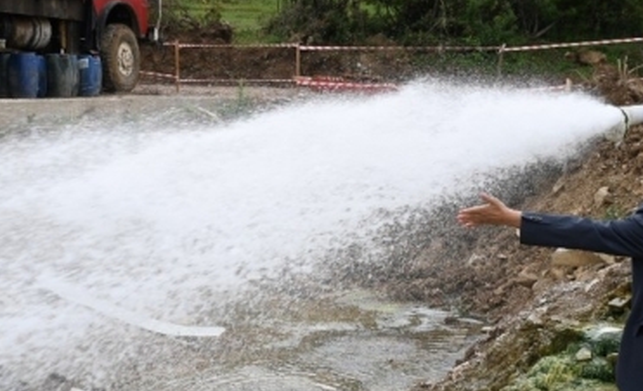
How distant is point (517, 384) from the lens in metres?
6.31

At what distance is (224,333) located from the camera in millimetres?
8792

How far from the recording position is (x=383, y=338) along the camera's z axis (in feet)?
29.2

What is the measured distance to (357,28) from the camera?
27.4 metres

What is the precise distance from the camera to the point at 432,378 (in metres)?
7.71

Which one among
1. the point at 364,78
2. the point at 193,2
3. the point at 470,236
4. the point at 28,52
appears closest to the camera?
the point at 470,236

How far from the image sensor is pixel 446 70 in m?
24.1

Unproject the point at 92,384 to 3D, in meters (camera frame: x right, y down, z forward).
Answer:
(-1.57, 1.31, 7.34)

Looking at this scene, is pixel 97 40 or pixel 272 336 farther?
pixel 97 40

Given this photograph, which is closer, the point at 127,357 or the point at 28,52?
the point at 127,357

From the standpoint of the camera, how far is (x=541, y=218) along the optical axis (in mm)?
4385

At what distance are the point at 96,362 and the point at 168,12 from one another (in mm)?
22532

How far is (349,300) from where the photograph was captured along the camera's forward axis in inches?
406

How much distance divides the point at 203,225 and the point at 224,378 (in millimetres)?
2344

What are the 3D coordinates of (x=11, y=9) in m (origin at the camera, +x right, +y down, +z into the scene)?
(-4.59, -2.76, 15.87)

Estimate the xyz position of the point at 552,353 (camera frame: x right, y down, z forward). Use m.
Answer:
(1.40, 0.96, 6.59)

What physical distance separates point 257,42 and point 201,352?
67.5 ft

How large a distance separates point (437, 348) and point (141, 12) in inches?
495

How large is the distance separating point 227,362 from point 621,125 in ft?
10.9

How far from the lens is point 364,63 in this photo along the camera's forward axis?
2501 cm

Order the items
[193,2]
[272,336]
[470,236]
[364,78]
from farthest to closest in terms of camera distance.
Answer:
[193,2] → [364,78] → [470,236] → [272,336]

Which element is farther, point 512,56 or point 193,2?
point 193,2

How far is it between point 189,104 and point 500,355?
37.7 ft
